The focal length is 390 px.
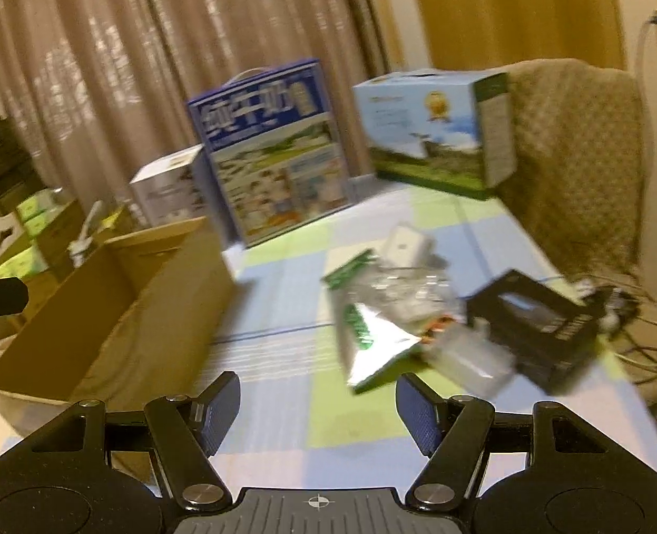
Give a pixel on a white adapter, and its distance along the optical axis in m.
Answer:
(406, 243), 0.500 m

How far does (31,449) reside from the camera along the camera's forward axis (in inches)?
2.26

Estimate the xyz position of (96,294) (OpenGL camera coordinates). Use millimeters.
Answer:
(-366, -40, -544)

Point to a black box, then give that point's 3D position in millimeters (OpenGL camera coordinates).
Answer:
(535,327), at (189, -53, -321)

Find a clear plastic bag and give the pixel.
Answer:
[467,359]

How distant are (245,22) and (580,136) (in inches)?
51.95

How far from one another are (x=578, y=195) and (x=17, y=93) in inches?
95.87

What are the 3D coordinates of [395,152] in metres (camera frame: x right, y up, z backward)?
(0.129, 0.221, -0.728)

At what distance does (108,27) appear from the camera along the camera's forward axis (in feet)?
4.286

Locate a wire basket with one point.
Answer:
[646,322]

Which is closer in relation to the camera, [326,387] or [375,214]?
[326,387]

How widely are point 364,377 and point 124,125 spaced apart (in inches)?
67.99

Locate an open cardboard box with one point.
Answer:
[119, 311]

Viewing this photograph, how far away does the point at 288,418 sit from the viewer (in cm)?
37.0

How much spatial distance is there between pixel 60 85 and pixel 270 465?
196.9 centimetres

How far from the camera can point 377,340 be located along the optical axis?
38.6cm

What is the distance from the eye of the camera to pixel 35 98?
1463mm

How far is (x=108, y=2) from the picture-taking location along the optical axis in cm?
124.1

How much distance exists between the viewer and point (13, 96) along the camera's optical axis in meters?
1.450

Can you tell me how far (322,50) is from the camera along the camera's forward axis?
1.412 m

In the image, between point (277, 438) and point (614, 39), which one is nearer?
point (277, 438)

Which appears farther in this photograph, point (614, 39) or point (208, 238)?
point (614, 39)
